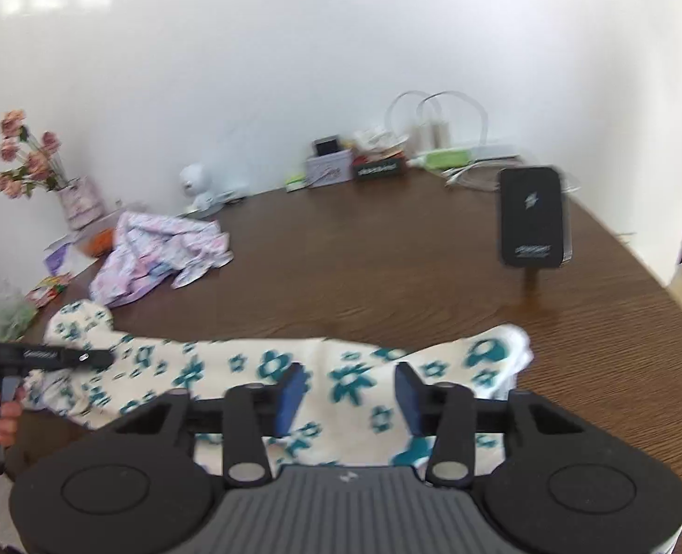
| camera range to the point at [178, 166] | 86 centimetres |
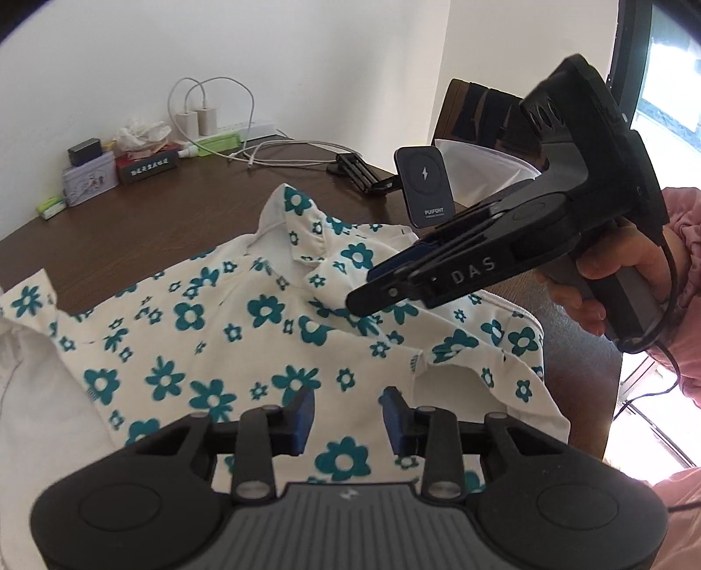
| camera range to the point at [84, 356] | 18 centimetres |
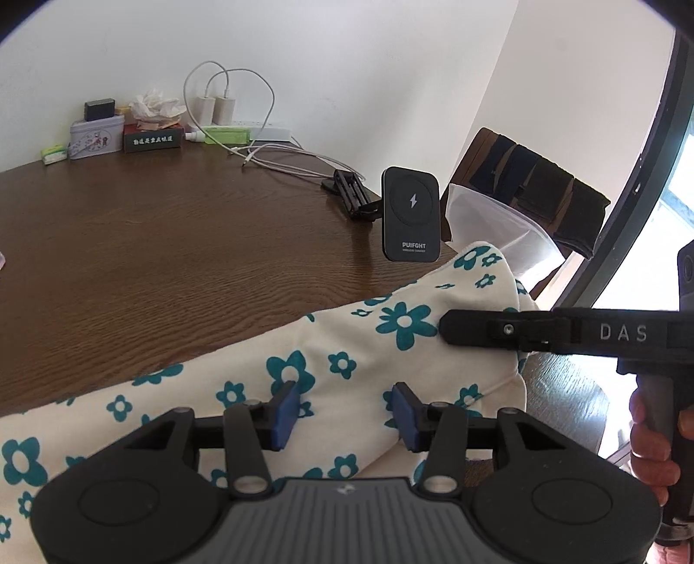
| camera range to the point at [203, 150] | 46 centimetres |
